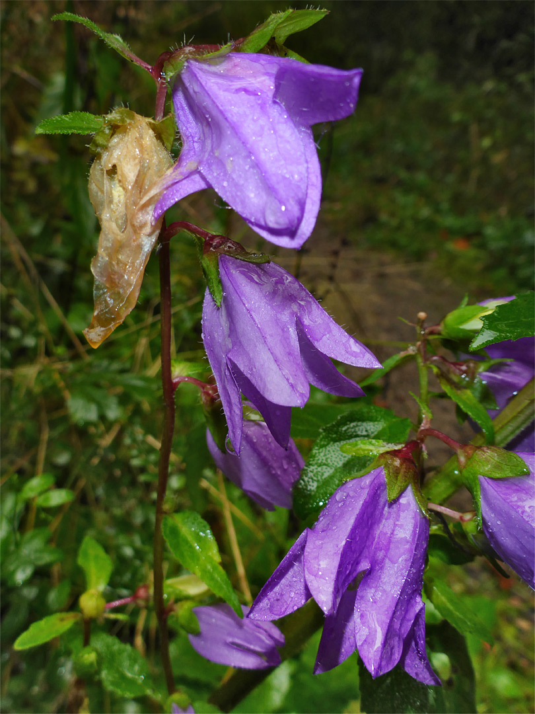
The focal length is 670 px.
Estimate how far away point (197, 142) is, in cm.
11.4
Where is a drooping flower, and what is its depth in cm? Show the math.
Pixel: (360, 578)
Opposite edges: (354, 480), (373, 675)
Size in pixels = √((373 - 354)² + (675 - 480)²) = 196 px
Real size ≈ 3.5 cm
Distance = focal length · real size / size in pixels = 670 · 3.5 / 196 = 12.0 cm
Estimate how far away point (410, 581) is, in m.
0.12
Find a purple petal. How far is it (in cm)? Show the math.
Pixel: (391, 584)
Opposite edges: (374, 675), (409, 487)
Size in pixels = √((409 - 374)² + (675 - 487)²) = 191 px
Real size ≈ 3.4 cm
Distance = focal length · real size / size in pixels = 670 · 3.4 / 191 = 11.9 cm
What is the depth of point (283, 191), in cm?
10.2
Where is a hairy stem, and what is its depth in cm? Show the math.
Pixel: (165, 461)
Opposite edges: (165, 242), (168, 689)
Size in pixels = √((168 - 165)² + (689 - 242)²) = 447 px
Real size ≈ 9.5 cm
Distance = focal length · real size / size in pixels = 670 · 9.5 / 447 = 14.2 cm
